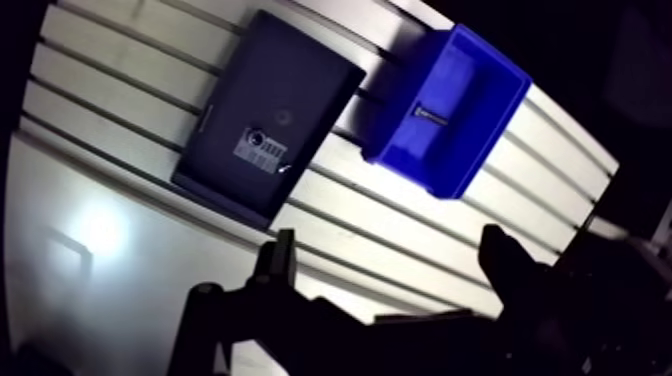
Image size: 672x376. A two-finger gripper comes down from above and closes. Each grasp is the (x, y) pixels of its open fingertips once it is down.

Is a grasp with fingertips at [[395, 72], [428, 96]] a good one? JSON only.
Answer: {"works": true}

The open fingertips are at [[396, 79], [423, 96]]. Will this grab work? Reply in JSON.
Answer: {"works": true}

